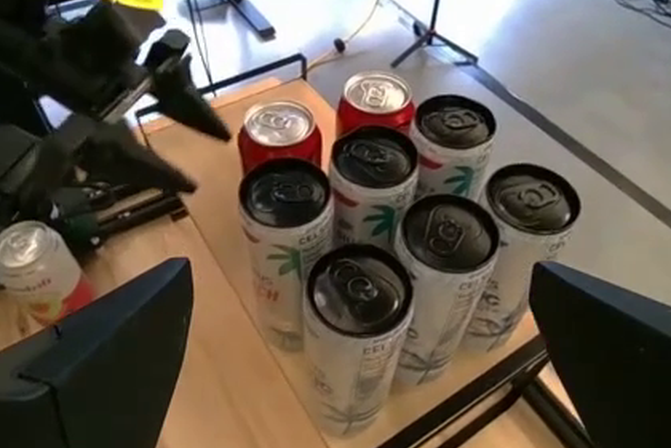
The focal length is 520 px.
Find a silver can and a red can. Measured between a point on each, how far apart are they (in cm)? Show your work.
Silver can: at (531, 199), depth ≈ 30.3 cm
Red can: at (278, 135), depth ≈ 38.4 cm
Difference across the image ≈ 16.2 cm
Depth difference = 38.4 − 30.3 = 8.1 cm
Distance = √(difference across the image² + depth difference²) = √(16.2² + 8.1²) = 18.1 cm
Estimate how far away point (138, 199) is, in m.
0.680
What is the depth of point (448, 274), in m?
0.268
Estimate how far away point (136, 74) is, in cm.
39.6
